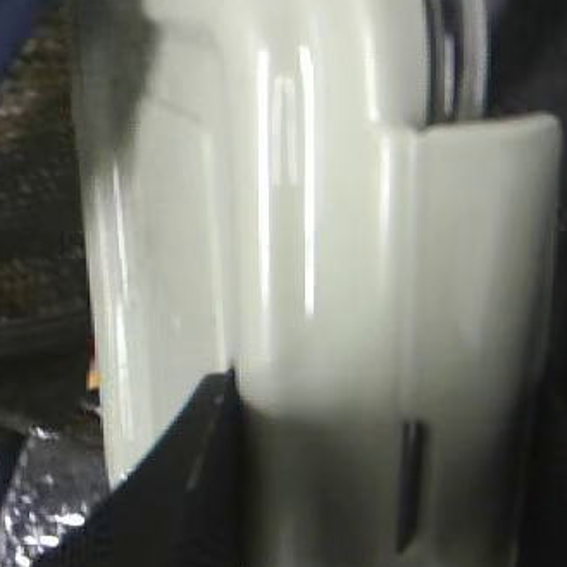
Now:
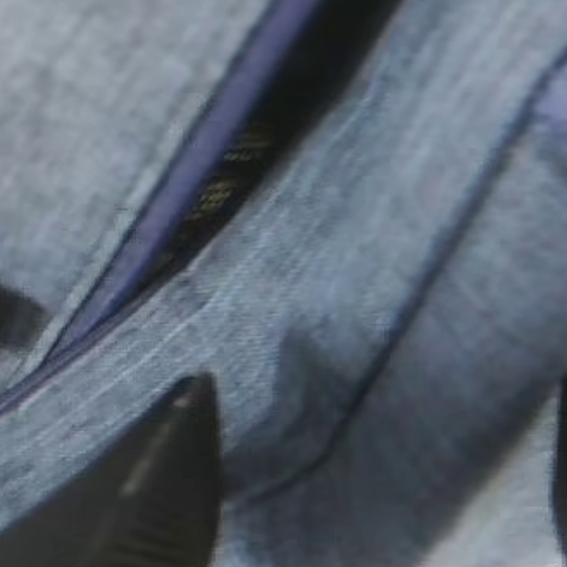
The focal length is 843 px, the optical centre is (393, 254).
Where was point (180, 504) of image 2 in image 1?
on the gripper
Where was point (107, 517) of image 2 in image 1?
on the gripper
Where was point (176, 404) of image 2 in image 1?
on the gripper
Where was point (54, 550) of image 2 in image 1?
on the gripper
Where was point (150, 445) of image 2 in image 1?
on the gripper
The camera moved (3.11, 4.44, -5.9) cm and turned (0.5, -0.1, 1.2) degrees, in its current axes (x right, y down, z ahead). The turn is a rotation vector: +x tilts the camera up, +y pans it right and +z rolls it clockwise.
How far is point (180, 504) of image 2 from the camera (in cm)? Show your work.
Same point in image 1: it moves with the camera, so can't triangulate
Estimated depth ≈ 9.9 cm
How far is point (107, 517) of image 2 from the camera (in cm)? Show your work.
Same point in image 1: it moves with the camera, so can't triangulate
Estimated depth ≈ 8.1 cm
